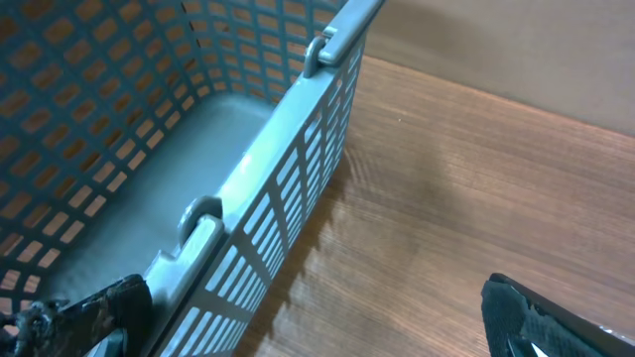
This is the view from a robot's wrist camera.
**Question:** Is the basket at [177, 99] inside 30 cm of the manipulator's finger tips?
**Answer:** nope

